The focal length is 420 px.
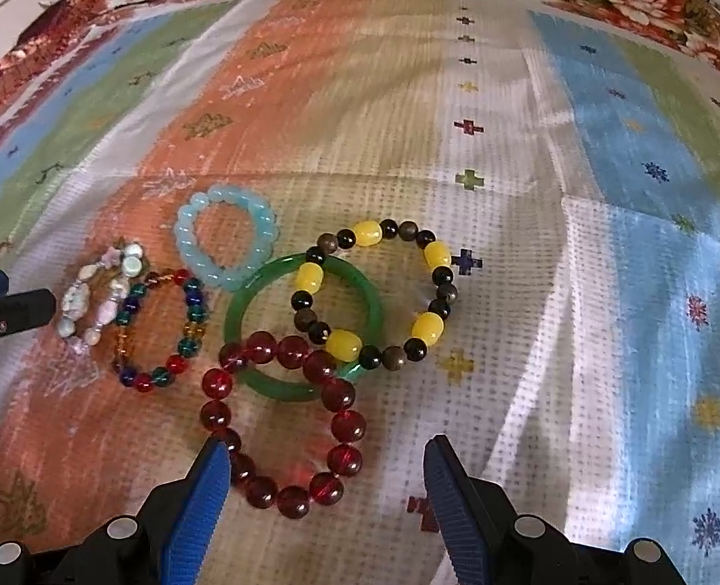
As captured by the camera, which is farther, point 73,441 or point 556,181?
point 556,181

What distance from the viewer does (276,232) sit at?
0.709ft

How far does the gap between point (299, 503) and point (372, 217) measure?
0.144m

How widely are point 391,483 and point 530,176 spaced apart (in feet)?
0.618

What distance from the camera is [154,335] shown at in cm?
18.8

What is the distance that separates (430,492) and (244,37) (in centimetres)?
46.0

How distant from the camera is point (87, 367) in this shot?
0.179 metres

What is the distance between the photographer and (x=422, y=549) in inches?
5.08

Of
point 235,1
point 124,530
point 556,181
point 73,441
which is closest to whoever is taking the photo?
point 124,530

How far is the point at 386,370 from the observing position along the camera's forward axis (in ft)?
0.560

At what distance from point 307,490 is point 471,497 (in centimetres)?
8.0

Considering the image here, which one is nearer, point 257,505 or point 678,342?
point 257,505

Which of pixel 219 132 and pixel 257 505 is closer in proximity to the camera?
pixel 257 505

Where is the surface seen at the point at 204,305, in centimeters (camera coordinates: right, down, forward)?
(-7.6, 0.5, 19.6)

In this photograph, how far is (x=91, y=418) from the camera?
163 mm

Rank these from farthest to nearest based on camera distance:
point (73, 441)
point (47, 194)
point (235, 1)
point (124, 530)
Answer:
point (235, 1)
point (47, 194)
point (73, 441)
point (124, 530)

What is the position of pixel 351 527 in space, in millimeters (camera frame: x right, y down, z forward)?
(-2, 86, 136)

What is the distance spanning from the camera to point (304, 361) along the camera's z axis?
0.532 ft

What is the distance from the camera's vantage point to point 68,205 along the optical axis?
251 millimetres

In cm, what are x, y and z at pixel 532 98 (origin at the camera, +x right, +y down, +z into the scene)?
(13.6, -15.5, 28.4)

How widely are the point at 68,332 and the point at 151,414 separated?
0.255 ft

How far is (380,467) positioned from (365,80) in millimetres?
281

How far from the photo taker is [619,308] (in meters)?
0.178
